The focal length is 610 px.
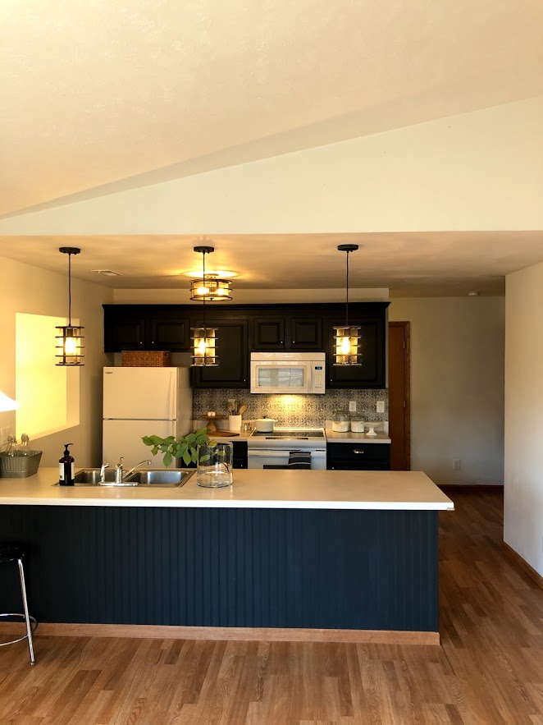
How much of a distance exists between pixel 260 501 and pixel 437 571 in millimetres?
1152

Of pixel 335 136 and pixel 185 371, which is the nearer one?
pixel 335 136

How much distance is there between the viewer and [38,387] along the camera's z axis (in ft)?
17.4

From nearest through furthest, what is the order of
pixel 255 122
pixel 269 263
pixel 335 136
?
pixel 255 122 < pixel 335 136 < pixel 269 263

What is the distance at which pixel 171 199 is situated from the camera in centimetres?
344

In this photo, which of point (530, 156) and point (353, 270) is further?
point (353, 270)

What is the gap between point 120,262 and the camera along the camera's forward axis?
4.43 m

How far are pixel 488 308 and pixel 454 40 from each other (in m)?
5.76

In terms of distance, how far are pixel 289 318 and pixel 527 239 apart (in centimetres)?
305

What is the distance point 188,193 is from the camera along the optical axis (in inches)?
135

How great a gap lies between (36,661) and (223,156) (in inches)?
115

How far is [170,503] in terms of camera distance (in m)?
3.52

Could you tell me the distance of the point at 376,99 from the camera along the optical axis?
2.76m

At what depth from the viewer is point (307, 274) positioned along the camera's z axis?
5.16 metres

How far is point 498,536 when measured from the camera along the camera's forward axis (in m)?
5.69

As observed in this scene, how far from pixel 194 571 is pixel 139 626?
47cm

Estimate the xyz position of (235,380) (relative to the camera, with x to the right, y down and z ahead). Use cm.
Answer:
(-37, 19, 642)

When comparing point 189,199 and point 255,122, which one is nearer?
point 255,122

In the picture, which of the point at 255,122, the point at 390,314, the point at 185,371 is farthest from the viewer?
the point at 390,314

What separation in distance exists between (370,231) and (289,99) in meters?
1.04

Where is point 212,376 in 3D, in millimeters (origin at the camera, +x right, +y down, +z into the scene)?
(-618, 147, 6438)

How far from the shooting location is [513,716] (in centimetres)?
284

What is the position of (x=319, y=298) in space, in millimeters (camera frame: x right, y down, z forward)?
(506, -675, 6445)
